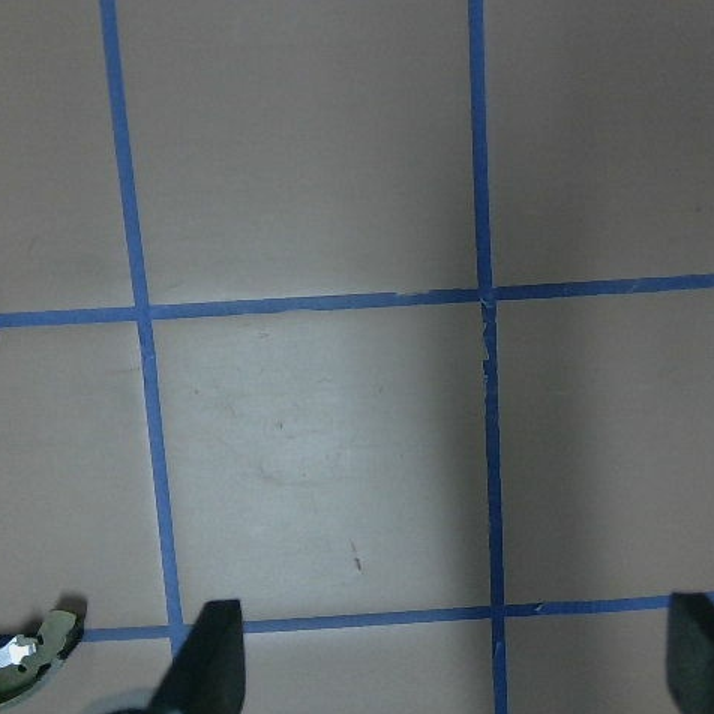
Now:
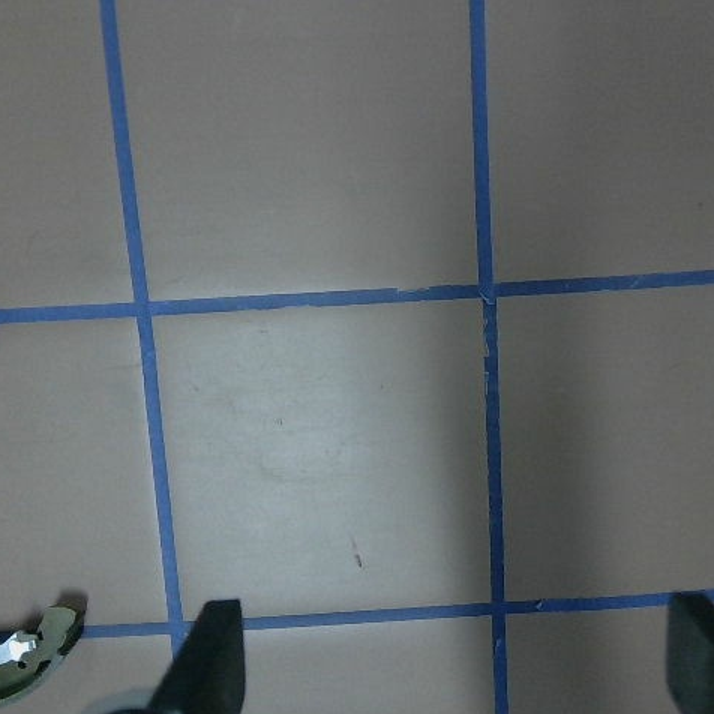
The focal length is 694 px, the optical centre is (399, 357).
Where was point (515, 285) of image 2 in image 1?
[514, 289]
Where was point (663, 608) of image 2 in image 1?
[663, 610]
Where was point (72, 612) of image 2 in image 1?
[72, 616]
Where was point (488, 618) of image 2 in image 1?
[487, 621]
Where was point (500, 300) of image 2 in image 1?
[499, 304]
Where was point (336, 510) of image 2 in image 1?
[336, 513]
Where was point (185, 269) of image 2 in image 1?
[185, 273]
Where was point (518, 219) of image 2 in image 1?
[517, 223]
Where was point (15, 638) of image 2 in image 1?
[15, 642]
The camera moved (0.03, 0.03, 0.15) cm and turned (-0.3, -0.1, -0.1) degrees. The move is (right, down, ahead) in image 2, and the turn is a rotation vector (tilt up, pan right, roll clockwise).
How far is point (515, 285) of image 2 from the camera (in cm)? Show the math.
In image 1: (514, 289)
Lens distortion: small
Corrected for the turn = (514, 289) rotated by (0.3, 0.1, 0.1) degrees = (515, 286)
Shift in y = 286 - 285 = 1 px, too small to triangulate
Depth by eye ≈ 48.7 cm
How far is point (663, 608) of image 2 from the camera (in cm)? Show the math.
In image 1: (663, 610)
Lens distortion: small
Corrected for the turn = (663, 610) rotated by (0.3, 0.1, 0.1) degrees = (663, 607)
Shift in y = 607 - 608 = -1 px, too small to triangulate
Depth by eye ≈ 52.9 cm
